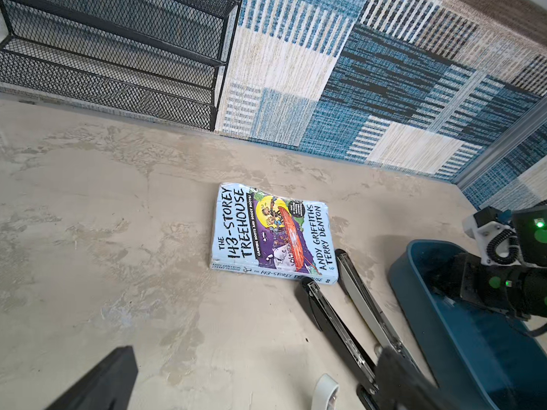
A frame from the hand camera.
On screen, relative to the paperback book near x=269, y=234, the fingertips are lower.
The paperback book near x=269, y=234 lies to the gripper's right.
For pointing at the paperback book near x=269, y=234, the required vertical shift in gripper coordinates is down.
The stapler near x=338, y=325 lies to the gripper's right.
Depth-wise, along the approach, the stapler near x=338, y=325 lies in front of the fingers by 17 cm.
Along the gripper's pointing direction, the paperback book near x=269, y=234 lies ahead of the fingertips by 28 cm.
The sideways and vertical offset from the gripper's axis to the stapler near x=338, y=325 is 11 cm to the right and 18 cm down.
